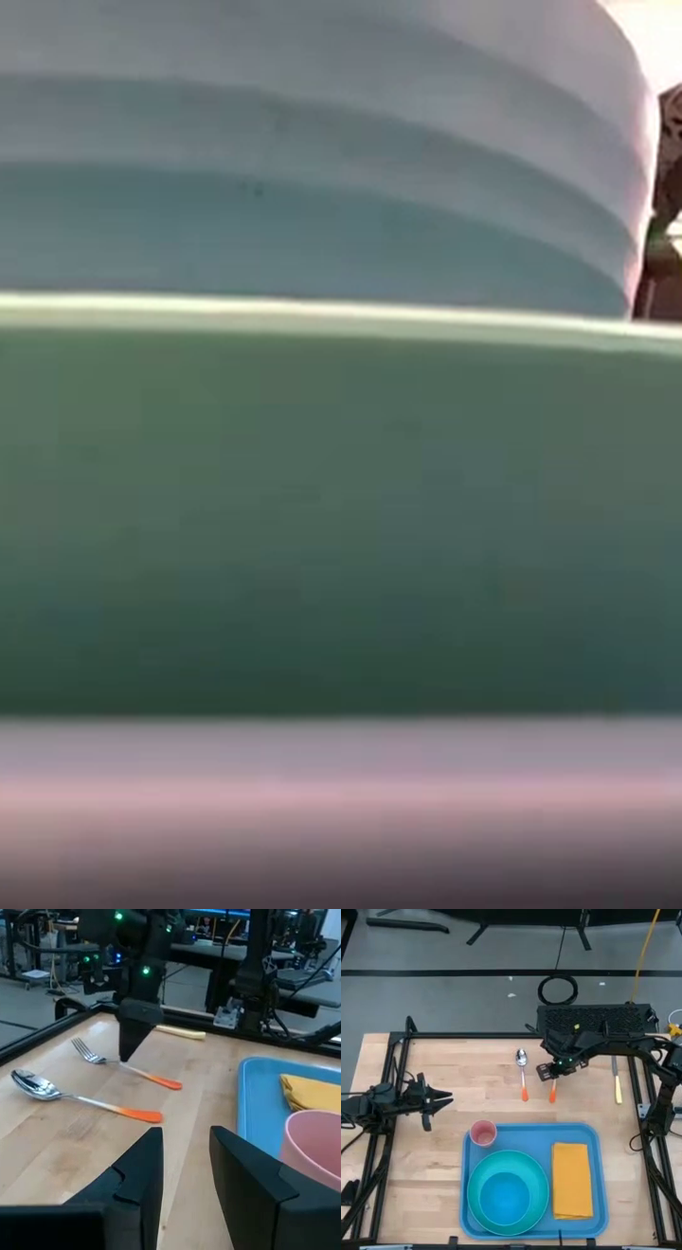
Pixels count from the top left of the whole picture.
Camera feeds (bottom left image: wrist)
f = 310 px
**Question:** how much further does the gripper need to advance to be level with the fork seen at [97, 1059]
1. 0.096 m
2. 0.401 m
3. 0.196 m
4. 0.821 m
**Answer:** 2. 0.401 m

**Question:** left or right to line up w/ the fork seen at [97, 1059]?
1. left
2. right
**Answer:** 1. left

